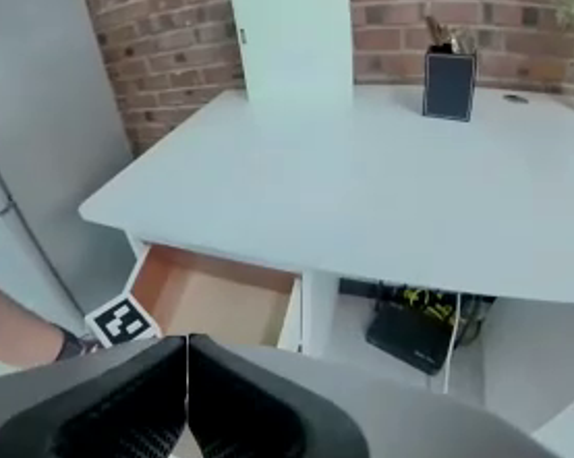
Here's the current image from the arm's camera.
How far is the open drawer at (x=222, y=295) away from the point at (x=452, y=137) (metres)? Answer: ~0.501 m
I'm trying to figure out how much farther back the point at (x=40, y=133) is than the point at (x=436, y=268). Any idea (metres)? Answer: ~0.267 m
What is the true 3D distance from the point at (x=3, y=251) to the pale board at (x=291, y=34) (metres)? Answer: ~0.947 m
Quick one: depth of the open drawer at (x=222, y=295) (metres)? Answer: ~0.606 m
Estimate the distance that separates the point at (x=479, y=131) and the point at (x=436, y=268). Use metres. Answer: ~0.342 m
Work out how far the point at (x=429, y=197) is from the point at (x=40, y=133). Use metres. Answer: ~0.835 m
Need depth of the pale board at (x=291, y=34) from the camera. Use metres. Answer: ~0.597 m
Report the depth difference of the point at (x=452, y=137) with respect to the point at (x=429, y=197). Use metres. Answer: ~0.108 m
